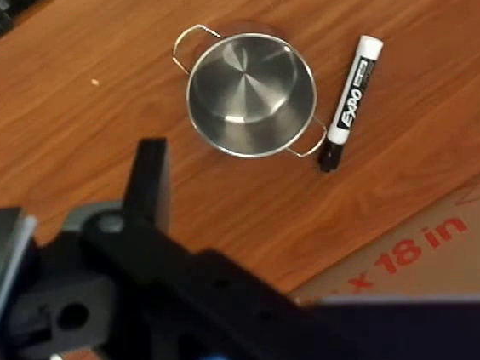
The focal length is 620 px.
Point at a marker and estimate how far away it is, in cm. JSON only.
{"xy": [370, 45], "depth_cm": 51.1}
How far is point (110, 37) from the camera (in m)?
0.508
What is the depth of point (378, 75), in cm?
52.7
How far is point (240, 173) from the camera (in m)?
0.545
